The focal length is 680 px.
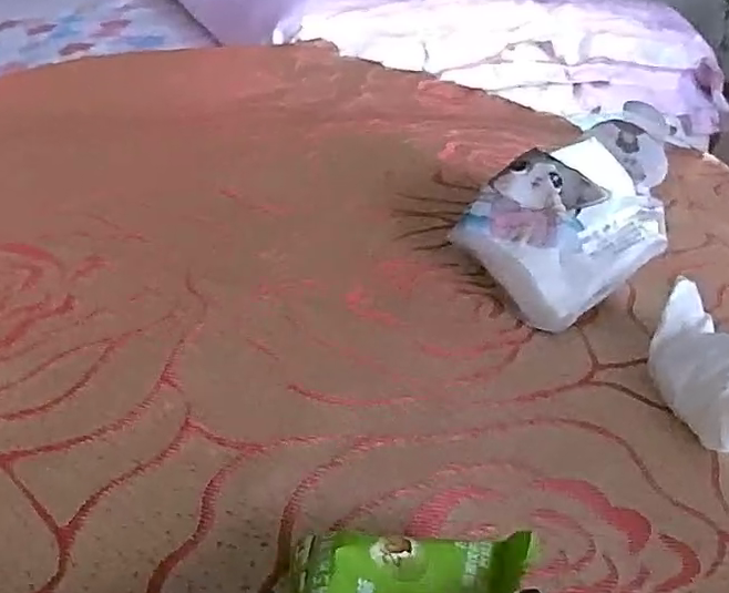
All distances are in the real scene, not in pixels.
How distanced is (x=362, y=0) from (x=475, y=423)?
2.070ft

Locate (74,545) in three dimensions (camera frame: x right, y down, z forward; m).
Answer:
(-0.061, 0.049, 0.126)

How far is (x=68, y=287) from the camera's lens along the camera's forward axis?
0.633 feet

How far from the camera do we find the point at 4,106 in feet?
1.085

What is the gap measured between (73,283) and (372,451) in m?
0.106

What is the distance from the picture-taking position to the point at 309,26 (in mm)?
659

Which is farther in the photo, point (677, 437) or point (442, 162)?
point (442, 162)

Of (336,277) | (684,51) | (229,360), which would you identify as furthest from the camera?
(684,51)

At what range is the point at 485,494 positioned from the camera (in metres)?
0.153

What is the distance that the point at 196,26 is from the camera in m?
0.879

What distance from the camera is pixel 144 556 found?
0.417 feet

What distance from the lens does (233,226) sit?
0.230 m

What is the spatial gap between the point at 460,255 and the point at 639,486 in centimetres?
10.3

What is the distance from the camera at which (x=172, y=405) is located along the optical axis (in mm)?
161

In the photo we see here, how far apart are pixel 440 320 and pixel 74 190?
14.5cm

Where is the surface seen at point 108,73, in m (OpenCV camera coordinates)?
(-0.152, -0.140, 0.380)

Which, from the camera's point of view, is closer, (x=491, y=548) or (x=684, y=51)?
(x=491, y=548)

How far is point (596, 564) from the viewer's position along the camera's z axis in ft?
0.461

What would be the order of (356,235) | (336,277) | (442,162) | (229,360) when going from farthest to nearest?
(442,162)
(356,235)
(336,277)
(229,360)

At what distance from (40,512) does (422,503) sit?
0.086 meters

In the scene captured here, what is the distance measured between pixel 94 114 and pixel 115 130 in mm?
32

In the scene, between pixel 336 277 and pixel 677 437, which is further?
pixel 336 277

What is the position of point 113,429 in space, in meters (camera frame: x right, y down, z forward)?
(-0.060, 0.030, 0.153)
